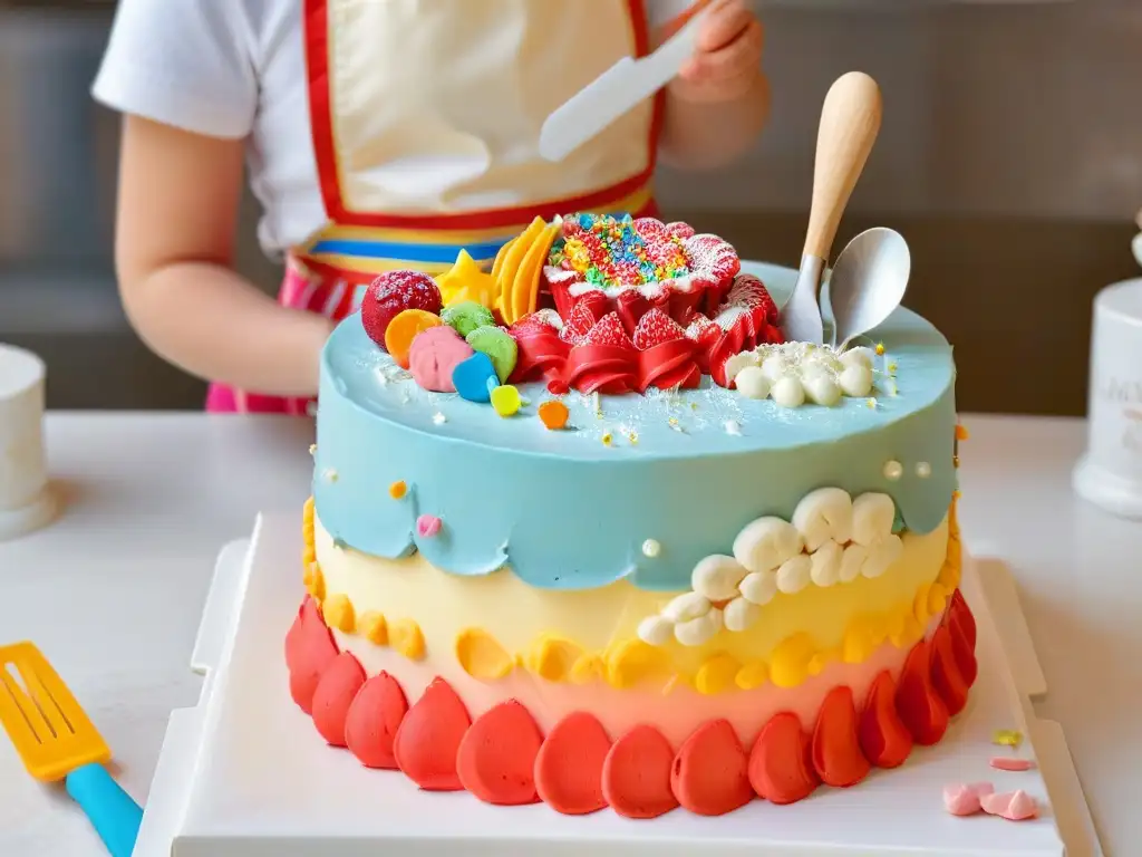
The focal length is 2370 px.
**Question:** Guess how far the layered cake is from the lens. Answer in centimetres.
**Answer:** 77 cm.

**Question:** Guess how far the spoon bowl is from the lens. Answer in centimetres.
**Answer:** 85 cm.

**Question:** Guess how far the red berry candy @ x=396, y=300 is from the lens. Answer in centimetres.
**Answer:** 84 cm.

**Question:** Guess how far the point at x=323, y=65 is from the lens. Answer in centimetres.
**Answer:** 100 cm.

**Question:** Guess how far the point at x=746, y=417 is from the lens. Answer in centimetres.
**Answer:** 79 cm.

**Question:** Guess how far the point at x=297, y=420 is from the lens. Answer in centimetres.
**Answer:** 112 cm.

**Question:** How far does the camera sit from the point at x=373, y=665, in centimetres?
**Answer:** The camera is 83 cm from the point at x=373, y=665.

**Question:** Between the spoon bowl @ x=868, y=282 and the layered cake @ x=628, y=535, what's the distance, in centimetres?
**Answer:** Best guess: 15 cm.

